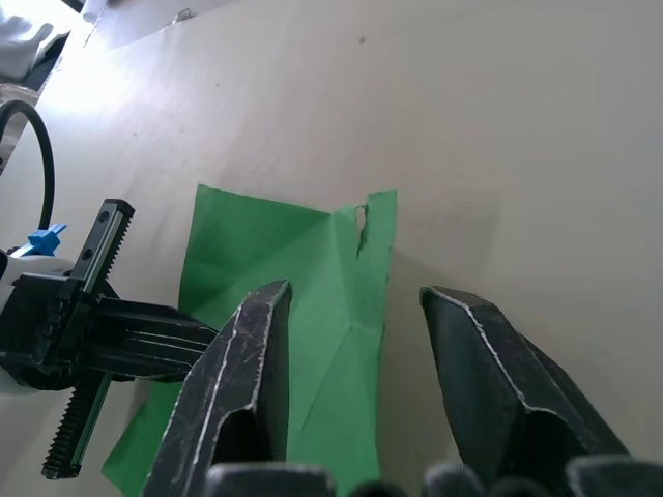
depth of the surface at x=177, y=76
Use m. Round it.
=> Roughly 0.34 meters.
If I'm looking through this camera, how far away is the surface at x=96, y=395? Use m. Round it.
=> Roughly 0.18 meters.
Say whether the surface at x=348, y=209 sits closer to the lens than the surface at x=491, y=205 does. Return a boolean.
=> False
